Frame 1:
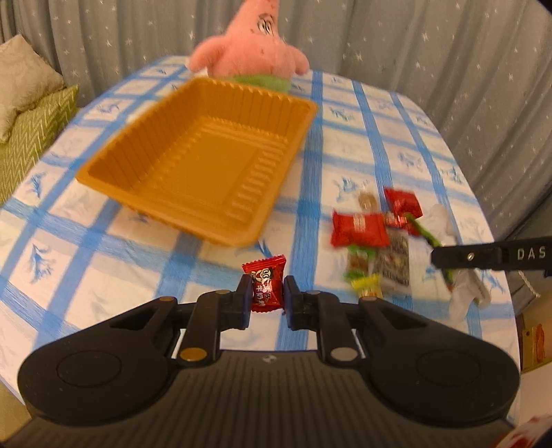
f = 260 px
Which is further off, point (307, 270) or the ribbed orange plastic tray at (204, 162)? the ribbed orange plastic tray at (204, 162)
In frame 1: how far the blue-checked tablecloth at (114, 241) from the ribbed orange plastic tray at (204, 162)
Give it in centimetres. 16.2cm
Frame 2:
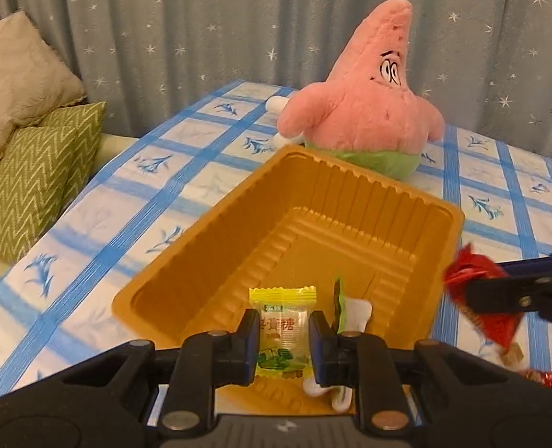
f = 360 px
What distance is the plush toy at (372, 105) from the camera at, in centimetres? 38.0cm
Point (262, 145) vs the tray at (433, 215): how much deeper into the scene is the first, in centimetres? 19.7cm
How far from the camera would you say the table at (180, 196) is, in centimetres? 44.1cm
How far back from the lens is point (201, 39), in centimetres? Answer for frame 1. 64.1cm
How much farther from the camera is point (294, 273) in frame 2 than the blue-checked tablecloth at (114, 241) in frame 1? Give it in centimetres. 10.7cm
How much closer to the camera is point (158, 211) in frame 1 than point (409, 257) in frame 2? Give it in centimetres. 16.5cm
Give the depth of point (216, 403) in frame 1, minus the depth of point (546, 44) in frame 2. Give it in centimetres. -46.4cm
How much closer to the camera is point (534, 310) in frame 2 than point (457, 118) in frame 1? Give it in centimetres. 58.5cm
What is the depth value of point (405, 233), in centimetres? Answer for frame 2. 36.9cm
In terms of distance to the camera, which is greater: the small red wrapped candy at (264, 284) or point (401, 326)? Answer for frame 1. the small red wrapped candy at (264, 284)
